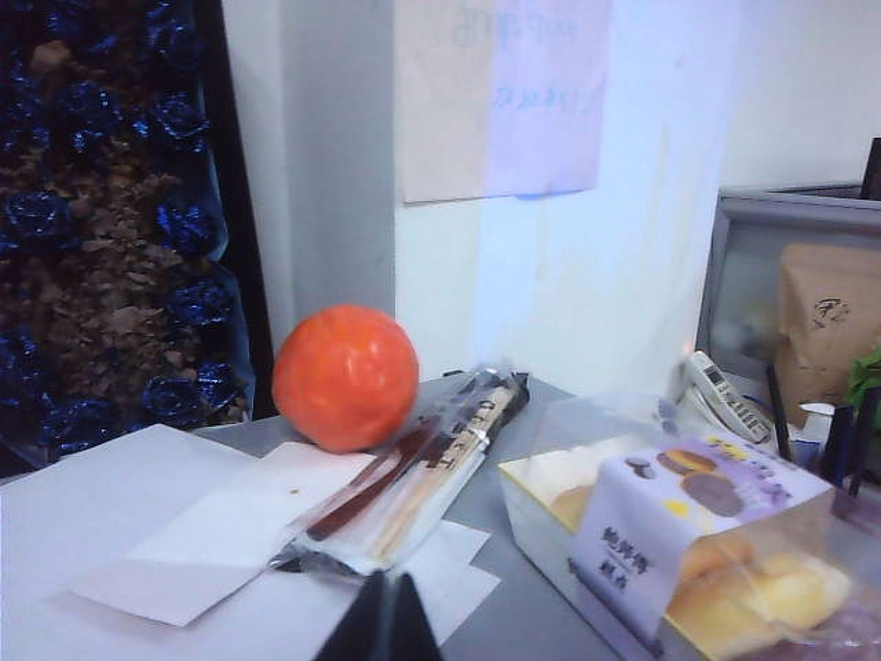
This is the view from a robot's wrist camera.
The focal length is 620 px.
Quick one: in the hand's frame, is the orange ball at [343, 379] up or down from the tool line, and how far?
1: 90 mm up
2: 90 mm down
2
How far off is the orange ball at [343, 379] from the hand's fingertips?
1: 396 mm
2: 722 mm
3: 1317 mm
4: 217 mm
4
